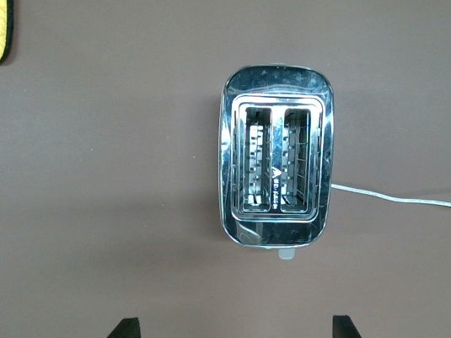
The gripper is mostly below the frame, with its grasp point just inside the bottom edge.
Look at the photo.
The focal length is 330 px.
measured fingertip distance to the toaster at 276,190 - 11.7 inches
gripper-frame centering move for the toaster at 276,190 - 1.5 inches right, then 1.8 inches up
